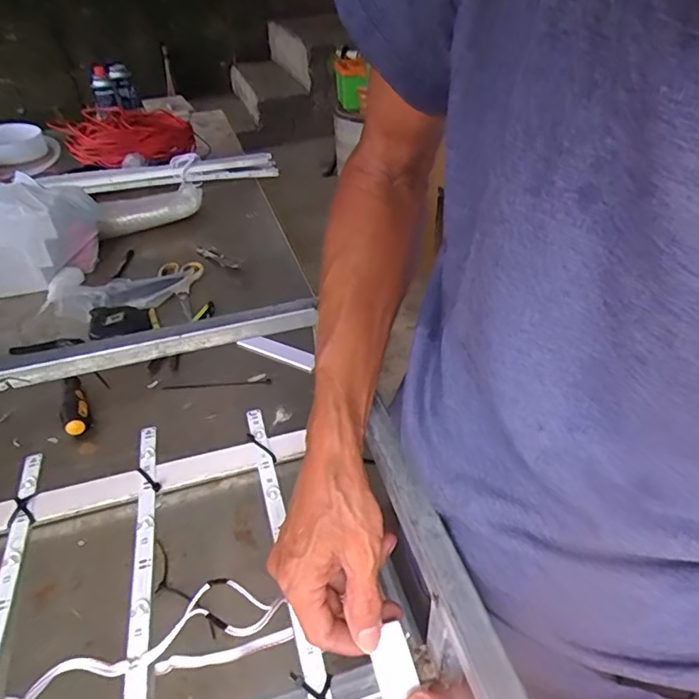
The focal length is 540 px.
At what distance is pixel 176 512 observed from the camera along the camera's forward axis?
22.80 inches

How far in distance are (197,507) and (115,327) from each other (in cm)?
33.6

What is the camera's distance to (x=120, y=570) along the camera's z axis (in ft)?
1.756

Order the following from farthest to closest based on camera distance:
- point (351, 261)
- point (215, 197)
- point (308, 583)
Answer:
1. point (215, 197)
2. point (351, 261)
3. point (308, 583)

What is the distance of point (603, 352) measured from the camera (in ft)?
0.756

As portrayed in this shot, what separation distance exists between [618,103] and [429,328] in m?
0.195

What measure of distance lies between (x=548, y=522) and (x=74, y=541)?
49.3 cm

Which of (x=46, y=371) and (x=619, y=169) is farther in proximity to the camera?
(x=46, y=371)

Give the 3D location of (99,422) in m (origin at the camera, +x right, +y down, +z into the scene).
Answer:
(-0.318, 0.093, 0.682)

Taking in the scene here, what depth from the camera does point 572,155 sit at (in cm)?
19.8

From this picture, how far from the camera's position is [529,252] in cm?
22.5

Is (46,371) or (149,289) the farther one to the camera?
(149,289)

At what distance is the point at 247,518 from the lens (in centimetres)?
56.8

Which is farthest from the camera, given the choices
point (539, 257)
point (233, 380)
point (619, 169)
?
point (233, 380)

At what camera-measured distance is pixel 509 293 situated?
240 millimetres

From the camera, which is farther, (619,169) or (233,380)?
(233,380)

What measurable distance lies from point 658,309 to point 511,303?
0.202ft

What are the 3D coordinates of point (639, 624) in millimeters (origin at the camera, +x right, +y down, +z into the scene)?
(143, 135, 263)

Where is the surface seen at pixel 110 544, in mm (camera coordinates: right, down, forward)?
(-247, 201, 554)

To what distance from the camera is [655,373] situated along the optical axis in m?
0.208

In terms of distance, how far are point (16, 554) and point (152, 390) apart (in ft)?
1.044

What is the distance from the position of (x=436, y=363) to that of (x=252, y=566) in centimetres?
32.1

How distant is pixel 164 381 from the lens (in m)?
0.734
